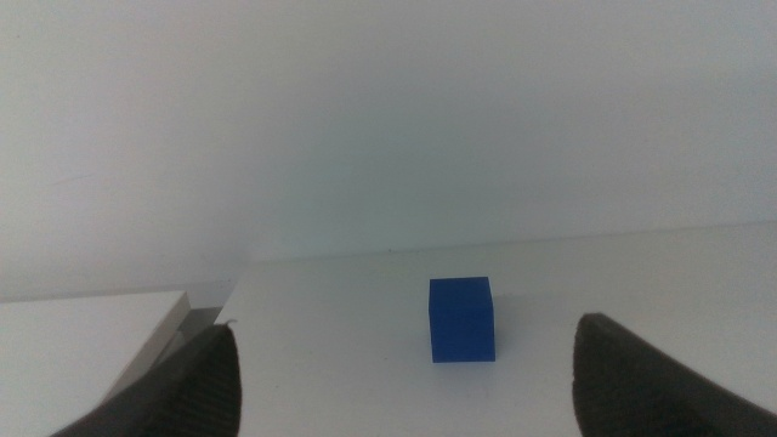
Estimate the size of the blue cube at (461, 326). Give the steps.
Physical size ≈ 6.7 cm
Opposite edges: (460, 279), (463, 361)
Size in the image = sqrt((463 - 460)^2 + (361 - 279)^2) = 82 px
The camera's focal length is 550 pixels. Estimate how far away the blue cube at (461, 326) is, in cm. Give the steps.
Distance = focal length * physical size / size in the image = 550 * 6.7 / 82 = 44.9 cm
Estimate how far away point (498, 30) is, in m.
0.551
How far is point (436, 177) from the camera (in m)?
0.613
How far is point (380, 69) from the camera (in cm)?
57.0
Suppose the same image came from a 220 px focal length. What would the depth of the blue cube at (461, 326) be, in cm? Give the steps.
Distance = focal length * physical size / size in the image = 220 * 6.7 / 82 = 18.0 cm
